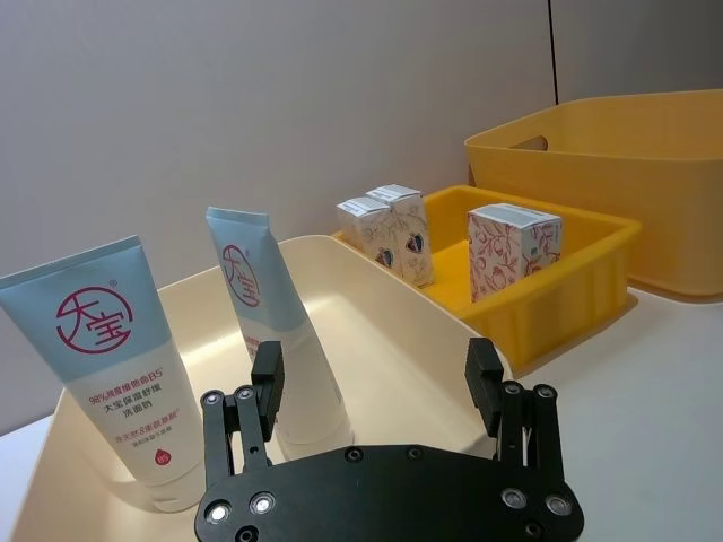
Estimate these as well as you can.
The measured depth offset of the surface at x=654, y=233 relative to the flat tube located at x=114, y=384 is 8.6 centimetres.
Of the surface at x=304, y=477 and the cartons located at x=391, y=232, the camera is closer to the surface at x=304, y=477.
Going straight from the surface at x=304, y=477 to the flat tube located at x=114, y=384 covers 18.8 centimetres.
